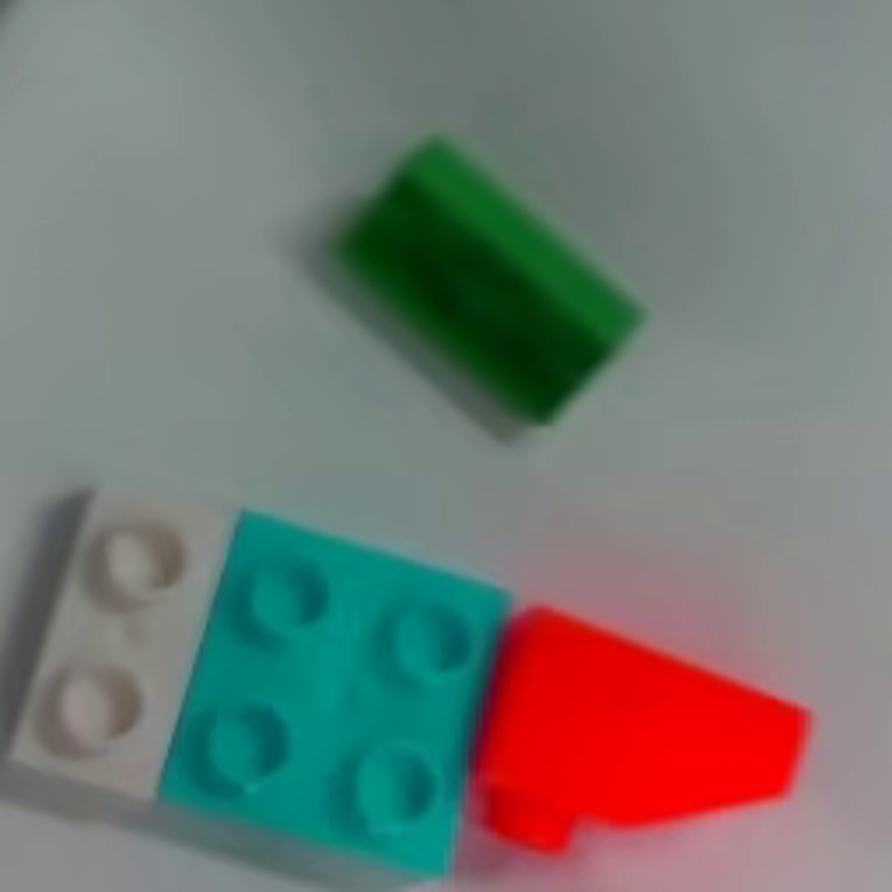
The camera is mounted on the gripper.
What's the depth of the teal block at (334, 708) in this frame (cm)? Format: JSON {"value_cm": 22.5}
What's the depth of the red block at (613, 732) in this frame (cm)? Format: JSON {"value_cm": 22.4}
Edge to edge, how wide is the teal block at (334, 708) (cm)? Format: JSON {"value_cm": 3.0}
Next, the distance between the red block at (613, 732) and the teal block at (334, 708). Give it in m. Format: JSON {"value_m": 0.029}
